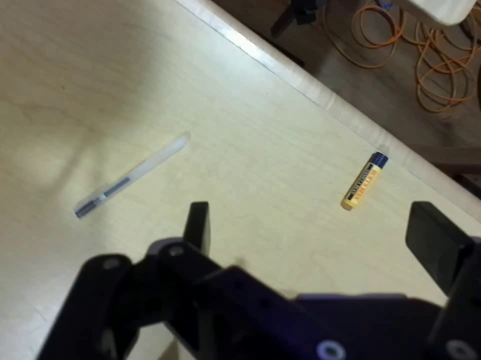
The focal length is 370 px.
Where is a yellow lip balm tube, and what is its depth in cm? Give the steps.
Position in the image: (365, 181)
Edges: (345, 208), (383, 153)
Size in the image = √((383 − 345)² + (208 − 153)²) = 67 px
True size ≈ 7.5 cm
Depth = focal length × true size ÷ size in the image = 370 × 7.5 ÷ 67 = 41.4 cm
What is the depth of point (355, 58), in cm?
122.2
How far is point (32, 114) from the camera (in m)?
0.375
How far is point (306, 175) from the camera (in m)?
0.414
